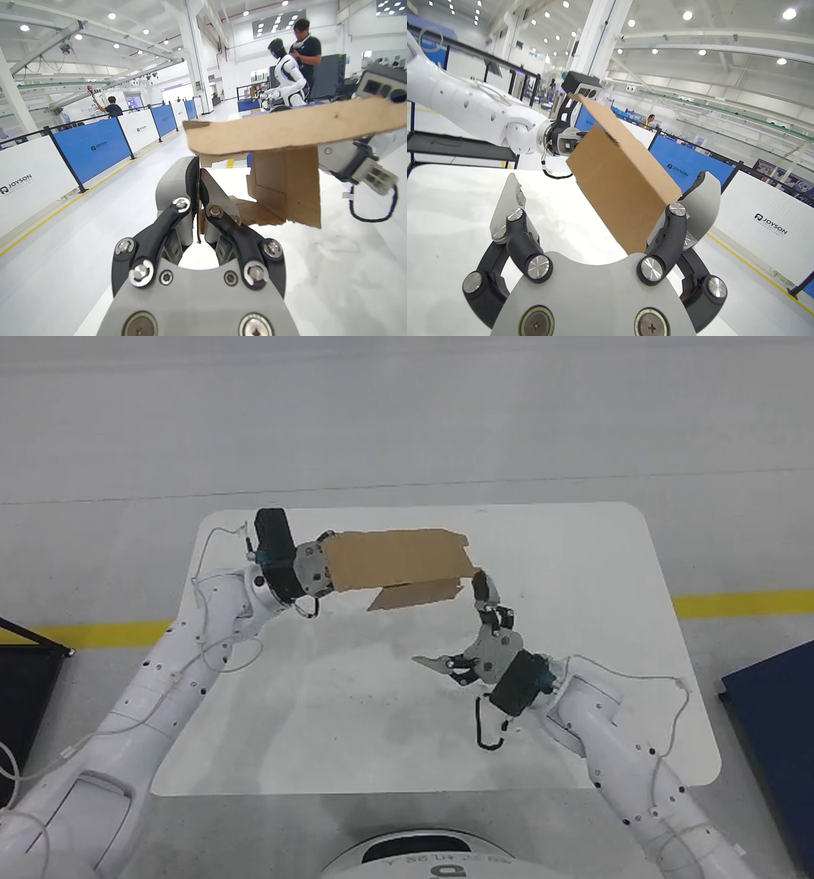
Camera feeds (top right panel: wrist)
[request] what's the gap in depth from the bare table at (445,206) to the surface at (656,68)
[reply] The gap is 195.6in.
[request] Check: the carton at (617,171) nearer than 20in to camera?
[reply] yep
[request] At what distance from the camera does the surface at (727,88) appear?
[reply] I'd say 171.1in.
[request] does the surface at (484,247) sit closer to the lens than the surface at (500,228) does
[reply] nope
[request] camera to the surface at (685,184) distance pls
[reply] About 98.2in from the camera.
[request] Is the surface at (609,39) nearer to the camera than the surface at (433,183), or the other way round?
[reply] The surface at (433,183), by the look of it.
